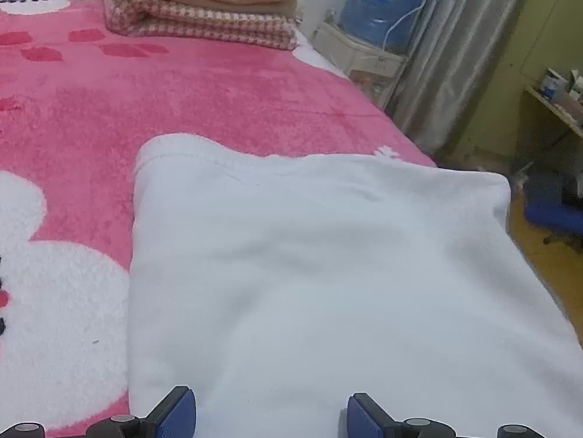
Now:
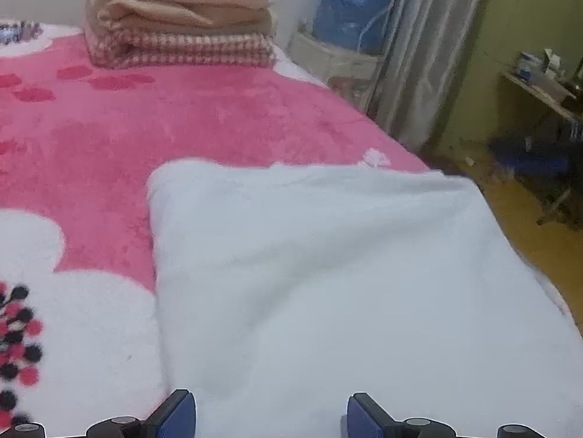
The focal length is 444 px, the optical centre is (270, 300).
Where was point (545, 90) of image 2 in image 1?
[567, 110]
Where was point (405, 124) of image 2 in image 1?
[422, 126]
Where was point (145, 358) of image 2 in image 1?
[112, 343]
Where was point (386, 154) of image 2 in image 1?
[398, 152]
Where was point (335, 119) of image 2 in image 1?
[350, 111]
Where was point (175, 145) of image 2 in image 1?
[179, 120]
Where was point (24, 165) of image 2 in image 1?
[18, 126]
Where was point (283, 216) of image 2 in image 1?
[280, 205]
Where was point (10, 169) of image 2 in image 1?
[3, 128]
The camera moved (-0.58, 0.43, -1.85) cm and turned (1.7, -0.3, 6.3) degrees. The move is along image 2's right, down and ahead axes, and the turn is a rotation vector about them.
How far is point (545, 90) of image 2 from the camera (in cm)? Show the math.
In image 1: (567, 110)
Lens distortion: too large to triangulate
Depth by eye ≈ 128.8 cm
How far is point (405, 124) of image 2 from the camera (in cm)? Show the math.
In image 1: (422, 126)
Lens distortion: too large to triangulate
Depth by eye ≈ 143.8 cm
